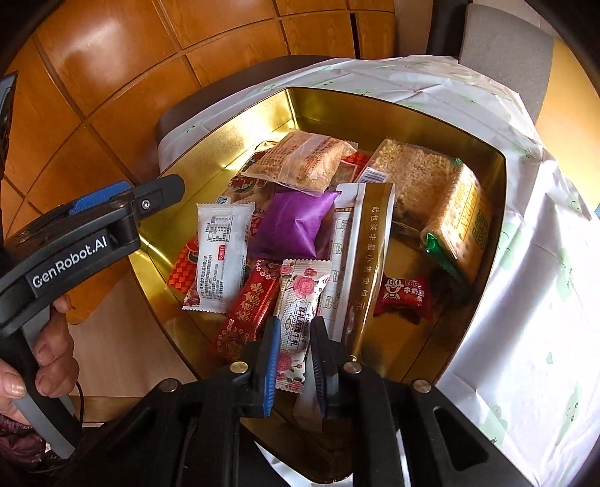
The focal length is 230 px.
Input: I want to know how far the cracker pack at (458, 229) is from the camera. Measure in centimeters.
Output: 11.1cm
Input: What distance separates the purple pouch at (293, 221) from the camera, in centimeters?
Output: 15.0cm
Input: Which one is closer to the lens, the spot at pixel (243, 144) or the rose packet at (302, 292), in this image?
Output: The rose packet at (302, 292)
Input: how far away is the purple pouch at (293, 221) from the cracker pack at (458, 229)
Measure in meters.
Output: 0.106m
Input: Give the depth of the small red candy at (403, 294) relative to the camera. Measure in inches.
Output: 5.0in
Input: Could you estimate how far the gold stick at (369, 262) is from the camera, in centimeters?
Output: 13.4cm
